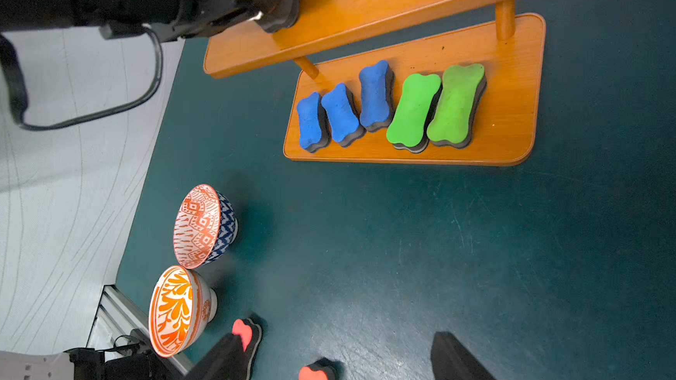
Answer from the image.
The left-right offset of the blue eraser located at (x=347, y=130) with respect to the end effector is 1.6 cm right.
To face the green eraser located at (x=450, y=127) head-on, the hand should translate 10.8 cm right and 4.0 cm up.
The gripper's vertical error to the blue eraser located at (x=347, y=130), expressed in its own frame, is 2.4 cm up.
